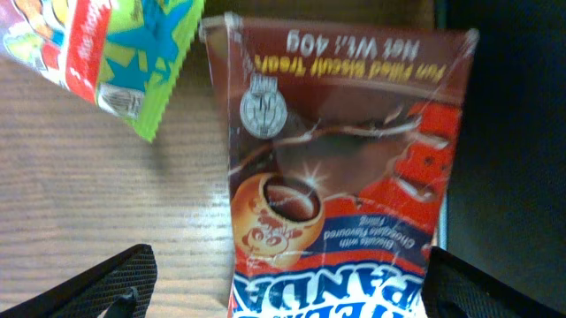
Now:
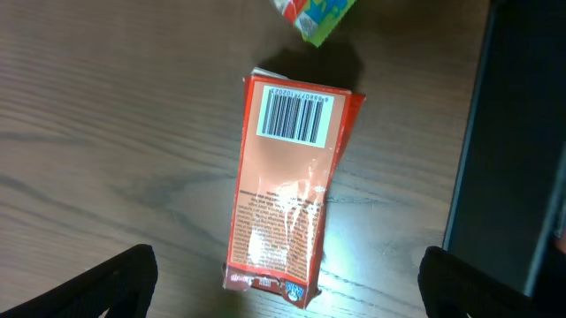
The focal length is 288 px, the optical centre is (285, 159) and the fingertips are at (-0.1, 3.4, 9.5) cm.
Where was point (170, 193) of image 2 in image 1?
out of view
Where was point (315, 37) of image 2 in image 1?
[144, 119]
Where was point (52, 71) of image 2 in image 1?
out of view
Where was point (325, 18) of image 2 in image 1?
[151, 82]
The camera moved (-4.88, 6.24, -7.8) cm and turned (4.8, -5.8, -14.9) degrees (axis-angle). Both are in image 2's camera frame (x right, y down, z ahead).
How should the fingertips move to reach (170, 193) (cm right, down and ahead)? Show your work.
In image 1: out of view, so can't triangulate
Estimated depth ≈ 23.6 cm
Right of the camera = (x - centre x) × depth / focal length = (170 - 285) × 23.6 / 288 = -9.4 cm
Down from the camera = (y - centre y) × depth / focal length = (193 - 159) × 23.6 / 288 = 2.8 cm
Offset = (right, down, depth) - fingertips = (-9.4, 2.8, 23.6) - (-0.1, 3.4, 9.5) = (-9.3, -0.6, 14.1) cm
If I closed now, would that point be between the fingertips? no
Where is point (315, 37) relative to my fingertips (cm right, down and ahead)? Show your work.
In image 1: (144, 119)
Lens distortion: small
Without the rotation = (144, 119) rotated by (-4.8, 5.8, 14.9) degrees = (191, 115)
Disparity in x = 191 - 315 = -124 px
Pixels from centre = 191 - 285 = -94 px
Depth = (focal length × move right - pixels from centre × move ahead) / disparity = (288 × (-4.88) - (-94) × (-7.8)) / (-124) = (-1405.44 - 733.2) / (-124) = -2138.64 / (-124) = 17.2 cm
Right of the camera = (x - centre x) × depth / focal length = (315 - 285) × 17.2 / 288 = 1.8 cm
Down from the camera = (y - centre y) × depth / focal length = (37 - 159) × 17.2 / 288 = -7.3 cm
Offset = (right, down, depth) - fingertips = (1.8, -7.3, 17.2) - (-0.1, 3.4, 9.5) = (1.9, -10.7, 7.7) cm
If I closed now, would that point be between the fingertips? no
